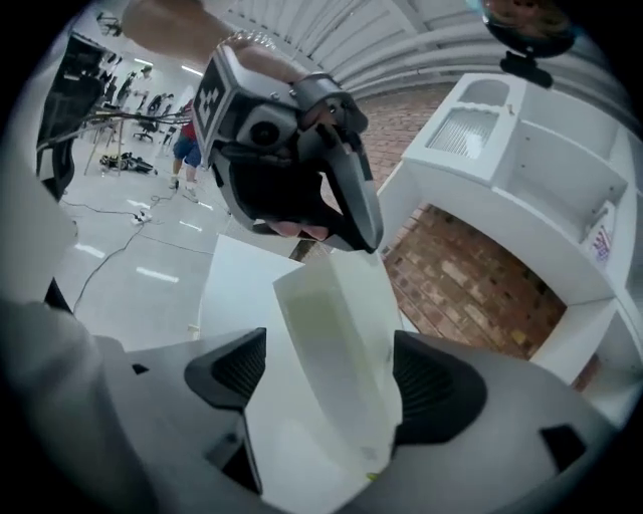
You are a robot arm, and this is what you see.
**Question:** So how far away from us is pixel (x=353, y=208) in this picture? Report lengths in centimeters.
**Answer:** ~11.8 cm.

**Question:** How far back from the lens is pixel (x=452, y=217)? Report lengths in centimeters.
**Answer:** ~52.6 cm.

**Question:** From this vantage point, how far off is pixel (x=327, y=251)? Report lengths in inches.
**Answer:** ~41.4 in.

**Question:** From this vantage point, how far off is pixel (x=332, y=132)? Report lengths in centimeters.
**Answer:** ~10.3 cm.

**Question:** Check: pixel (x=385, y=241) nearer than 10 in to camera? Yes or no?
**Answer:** No.

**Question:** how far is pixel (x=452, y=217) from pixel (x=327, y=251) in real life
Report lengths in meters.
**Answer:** ~0.762 m.

